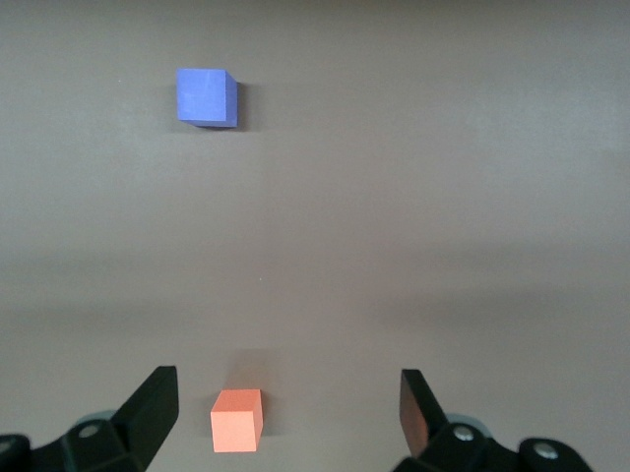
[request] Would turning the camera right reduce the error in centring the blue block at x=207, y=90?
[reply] No.
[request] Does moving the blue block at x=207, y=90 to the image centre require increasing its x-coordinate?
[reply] Yes.
